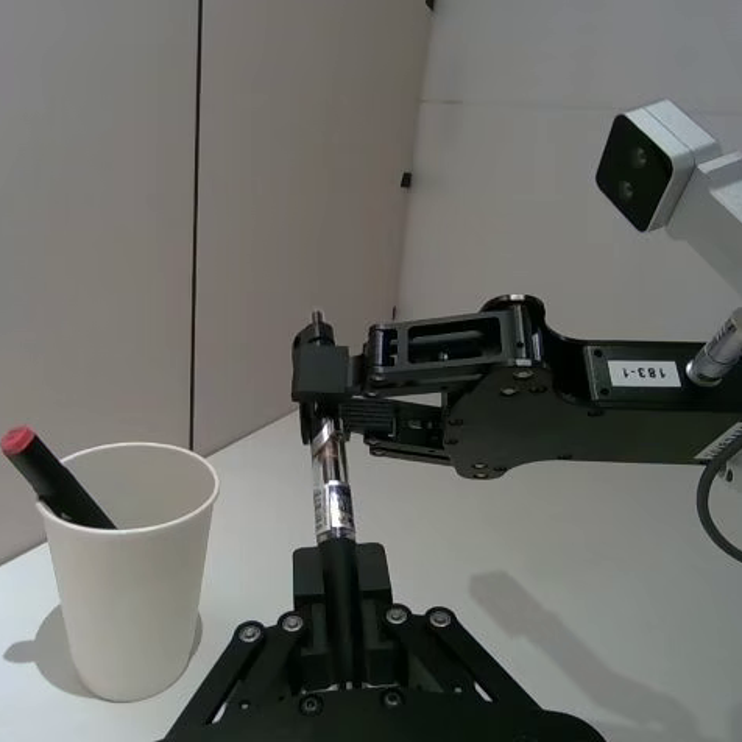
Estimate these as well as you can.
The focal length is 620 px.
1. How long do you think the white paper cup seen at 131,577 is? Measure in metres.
0.131
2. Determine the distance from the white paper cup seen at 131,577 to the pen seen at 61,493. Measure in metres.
0.051
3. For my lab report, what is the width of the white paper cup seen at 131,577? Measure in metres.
0.073
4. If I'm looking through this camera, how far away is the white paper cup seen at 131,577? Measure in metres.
0.280
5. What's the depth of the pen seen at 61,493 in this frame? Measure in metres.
0.283
